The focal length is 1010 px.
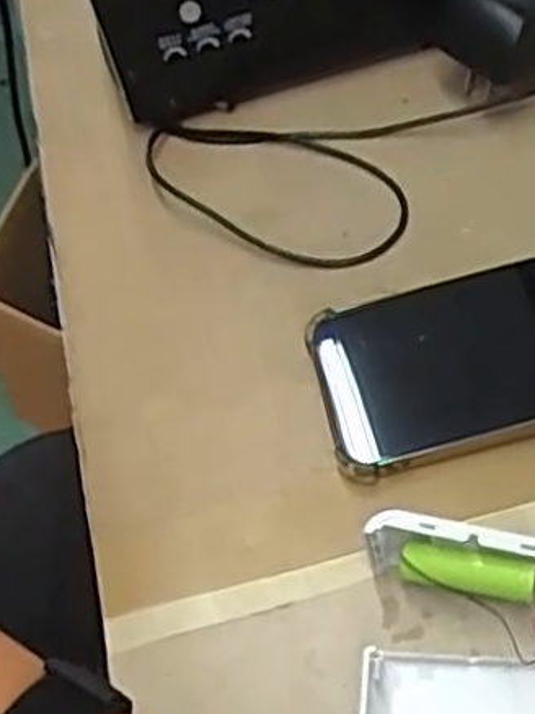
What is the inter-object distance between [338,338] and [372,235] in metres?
0.065

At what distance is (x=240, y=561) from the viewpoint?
390mm

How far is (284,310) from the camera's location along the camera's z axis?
1.492 feet

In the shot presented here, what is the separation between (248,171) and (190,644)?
241mm

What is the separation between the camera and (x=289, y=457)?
16.24 inches

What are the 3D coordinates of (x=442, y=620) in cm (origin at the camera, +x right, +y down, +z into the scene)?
(6.5, 9.7, 36.3)

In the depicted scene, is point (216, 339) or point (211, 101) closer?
point (216, 339)

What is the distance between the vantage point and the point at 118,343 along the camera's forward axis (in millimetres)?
461

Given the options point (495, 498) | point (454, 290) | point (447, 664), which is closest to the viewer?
point (447, 664)

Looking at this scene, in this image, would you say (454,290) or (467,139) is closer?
(454,290)

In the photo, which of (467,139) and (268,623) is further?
(467,139)

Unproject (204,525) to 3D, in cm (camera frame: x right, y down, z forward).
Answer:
(-2.4, 6.7, 40.1)

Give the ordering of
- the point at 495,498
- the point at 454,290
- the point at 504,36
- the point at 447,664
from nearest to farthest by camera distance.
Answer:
1. the point at 447,664
2. the point at 495,498
3. the point at 454,290
4. the point at 504,36

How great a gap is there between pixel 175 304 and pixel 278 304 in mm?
48

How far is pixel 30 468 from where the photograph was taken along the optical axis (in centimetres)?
57.2

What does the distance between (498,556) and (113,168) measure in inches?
11.33

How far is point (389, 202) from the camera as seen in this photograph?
1.579 feet

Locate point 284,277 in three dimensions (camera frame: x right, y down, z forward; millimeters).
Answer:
(9, -36, 468)

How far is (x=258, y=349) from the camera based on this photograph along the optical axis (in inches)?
17.60

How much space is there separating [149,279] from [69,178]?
0.256 feet

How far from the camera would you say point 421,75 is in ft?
1.745

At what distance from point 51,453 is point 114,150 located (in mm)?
167

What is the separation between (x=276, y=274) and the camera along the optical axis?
47.1 cm
